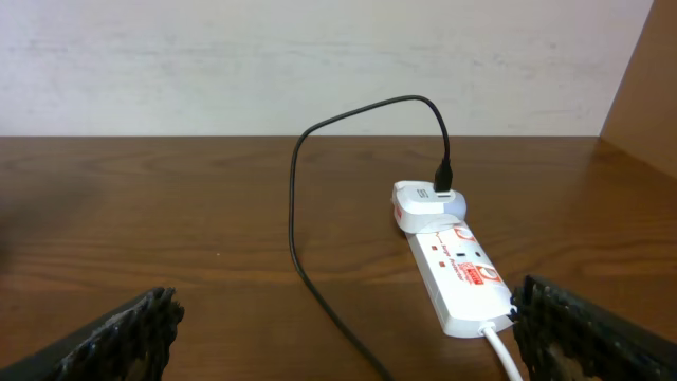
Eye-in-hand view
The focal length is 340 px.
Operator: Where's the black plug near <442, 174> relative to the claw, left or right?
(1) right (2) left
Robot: (1)
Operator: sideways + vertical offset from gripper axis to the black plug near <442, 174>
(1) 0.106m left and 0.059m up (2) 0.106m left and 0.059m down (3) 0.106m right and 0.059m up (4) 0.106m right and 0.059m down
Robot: (4)
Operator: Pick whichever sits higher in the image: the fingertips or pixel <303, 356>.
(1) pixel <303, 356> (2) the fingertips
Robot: (2)
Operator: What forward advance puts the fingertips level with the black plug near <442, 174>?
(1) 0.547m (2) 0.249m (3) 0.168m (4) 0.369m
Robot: (2)
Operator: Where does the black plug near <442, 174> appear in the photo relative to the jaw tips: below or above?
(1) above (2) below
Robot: (1)
